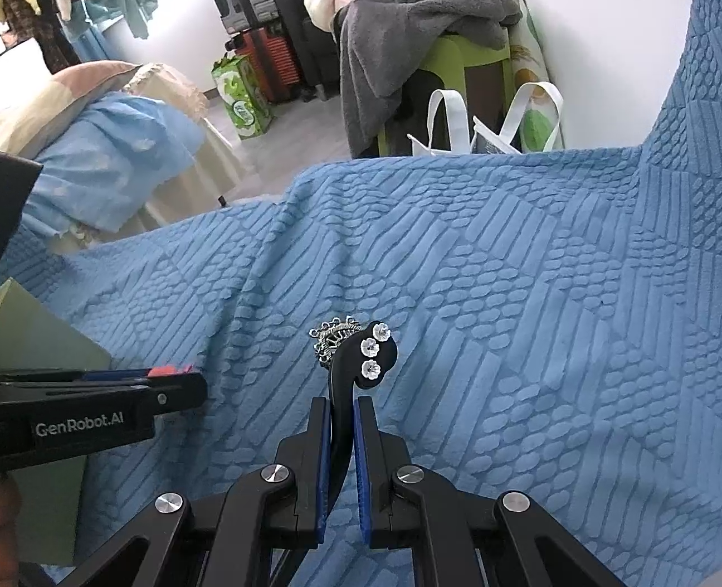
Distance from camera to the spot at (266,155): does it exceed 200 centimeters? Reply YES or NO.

NO

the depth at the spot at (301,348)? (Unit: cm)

Roughly 18.8 centimeters from the viewpoint.

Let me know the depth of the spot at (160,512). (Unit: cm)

I'd estimate 5.4 centimeters.

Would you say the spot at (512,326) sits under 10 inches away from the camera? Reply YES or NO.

YES

